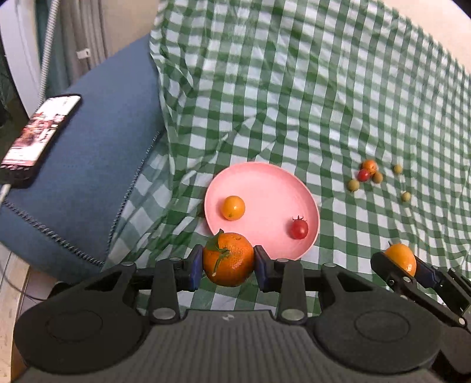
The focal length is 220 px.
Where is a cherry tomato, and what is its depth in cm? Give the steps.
Pixel: (298, 228)
Edge pixels: (295, 239), (303, 217)
Apparent span = sqrt((303 - 295)^2 + (239 - 217)^2) = 23 px
Physical span: about 3.8 cm
Depth = focal length * physical span / apparent span = 220 * 3.8 / 23 = 36.3 cm
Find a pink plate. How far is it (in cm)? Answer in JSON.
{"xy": [261, 188], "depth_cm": 39.8}
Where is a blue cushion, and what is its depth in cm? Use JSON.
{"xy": [97, 164], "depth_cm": 23.6}
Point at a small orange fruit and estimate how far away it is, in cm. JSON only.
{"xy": [233, 207], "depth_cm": 33.7}
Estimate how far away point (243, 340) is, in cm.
4.9
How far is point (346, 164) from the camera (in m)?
0.48
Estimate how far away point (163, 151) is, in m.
0.39
